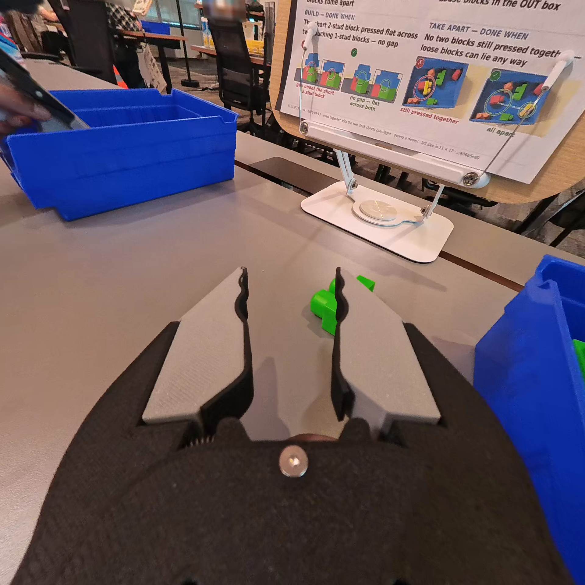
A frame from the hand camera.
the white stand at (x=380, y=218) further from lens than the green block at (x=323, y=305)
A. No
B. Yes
B
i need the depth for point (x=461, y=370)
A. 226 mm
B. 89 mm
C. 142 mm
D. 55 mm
A
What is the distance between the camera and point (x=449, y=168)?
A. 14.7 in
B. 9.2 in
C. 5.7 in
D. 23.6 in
B
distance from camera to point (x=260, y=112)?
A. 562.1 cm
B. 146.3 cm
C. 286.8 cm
C
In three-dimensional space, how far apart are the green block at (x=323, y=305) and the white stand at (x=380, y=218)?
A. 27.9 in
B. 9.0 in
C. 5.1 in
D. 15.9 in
B
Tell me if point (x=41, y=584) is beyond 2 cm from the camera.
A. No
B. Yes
B
